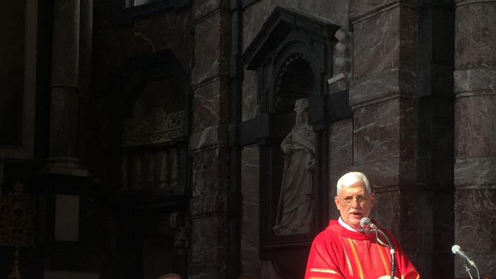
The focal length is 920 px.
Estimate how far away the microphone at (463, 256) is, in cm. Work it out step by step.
Edge pixels: (454, 244), (475, 267)
True size across the view: about 13.1 cm
Apparent size = sqrt((475 - 454)^2 + (267 - 244)^2) = 31 px
Depth = focal length * true size / apparent size = 920 * 13.1 / 31 = 388.8 cm
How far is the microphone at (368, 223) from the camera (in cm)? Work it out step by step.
Edge pixels: (360, 226), (376, 226)
True size across the view: about 7.2 cm
Apparent size = 376 - 360 = 16 px
Depth = focal length * true size / apparent size = 920 * 7.2 / 16 = 414.0 cm
